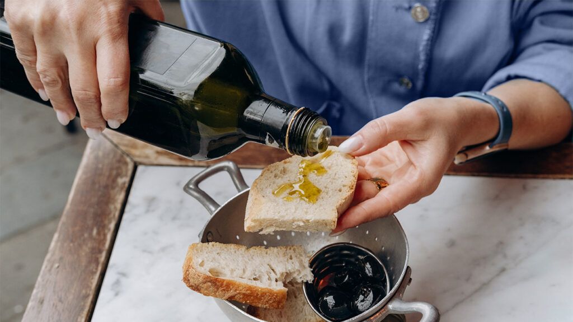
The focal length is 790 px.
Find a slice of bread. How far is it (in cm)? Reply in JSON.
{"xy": [244, 272], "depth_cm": 58.7}
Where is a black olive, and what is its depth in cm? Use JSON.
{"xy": [366, 297], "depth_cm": 57.7}
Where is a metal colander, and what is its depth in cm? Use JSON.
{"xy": [360, 234], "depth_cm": 64.9}
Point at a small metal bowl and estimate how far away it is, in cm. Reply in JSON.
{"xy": [340, 259], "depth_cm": 62.5}
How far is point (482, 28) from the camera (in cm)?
70.8
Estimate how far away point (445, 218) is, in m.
0.69
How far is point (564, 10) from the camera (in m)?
0.70
